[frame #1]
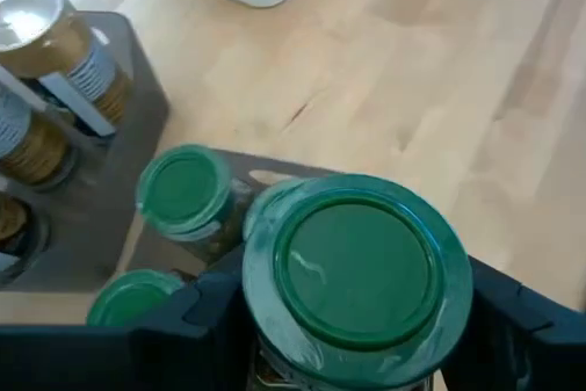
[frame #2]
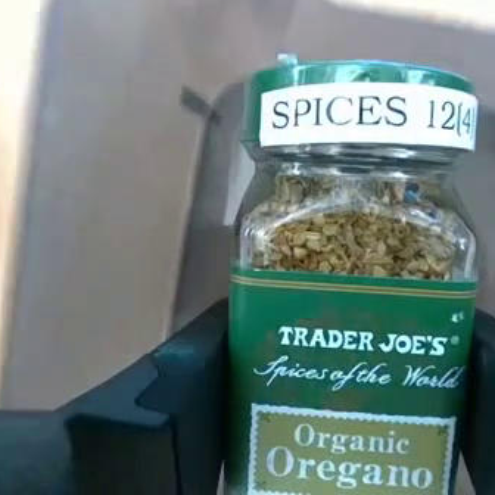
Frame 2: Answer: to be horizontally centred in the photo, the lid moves left.
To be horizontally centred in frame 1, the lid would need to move right.
